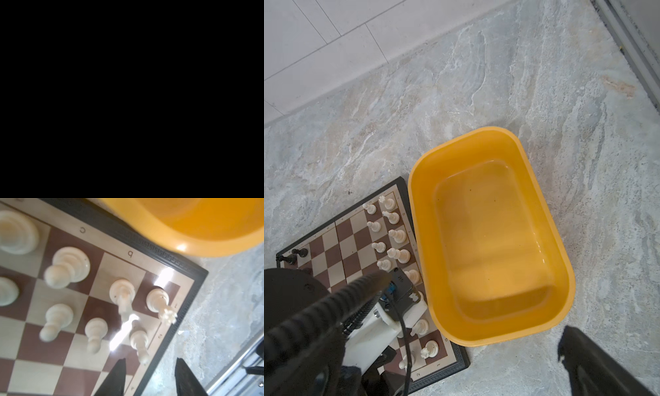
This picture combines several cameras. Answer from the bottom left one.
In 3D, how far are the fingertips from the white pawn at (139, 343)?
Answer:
Close to 2.1 centimetres.
